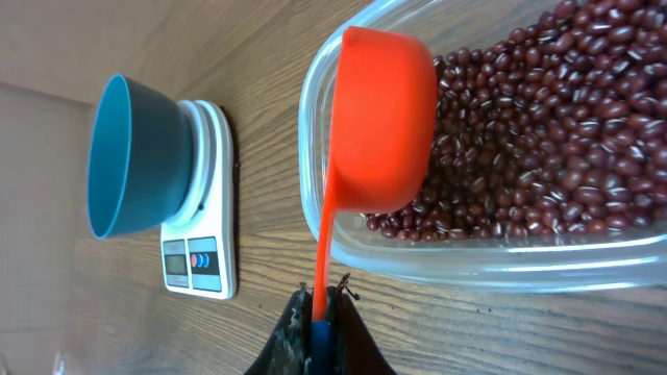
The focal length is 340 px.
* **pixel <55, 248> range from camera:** 91.9cm
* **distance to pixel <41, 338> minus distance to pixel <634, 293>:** 75.8cm
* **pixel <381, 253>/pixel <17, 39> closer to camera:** pixel <381, 253>
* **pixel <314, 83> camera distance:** 17.1cm
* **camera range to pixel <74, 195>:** 95.3cm
